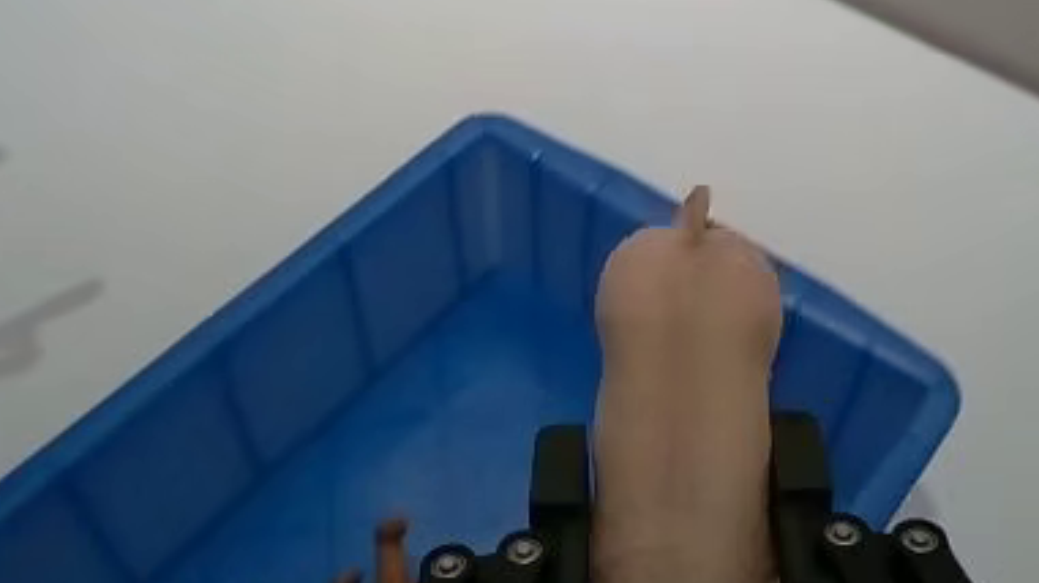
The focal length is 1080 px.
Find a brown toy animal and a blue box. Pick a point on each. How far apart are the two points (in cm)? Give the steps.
Brown toy animal: at (688, 301), depth ≈ 16.8 cm
Blue box: at (385, 377), depth ≈ 36.0 cm
Offset in the image plane ≈ 10.4 cm
Depth offset = 36.0 − 16.8 = 19.2 cm
Straight-line distance = √(offset in the image plane² + depth offset²) = √(10.4² + 19.2²) = 21.8 cm
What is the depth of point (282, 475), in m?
0.333
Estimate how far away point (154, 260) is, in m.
0.397
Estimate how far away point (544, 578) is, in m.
0.146
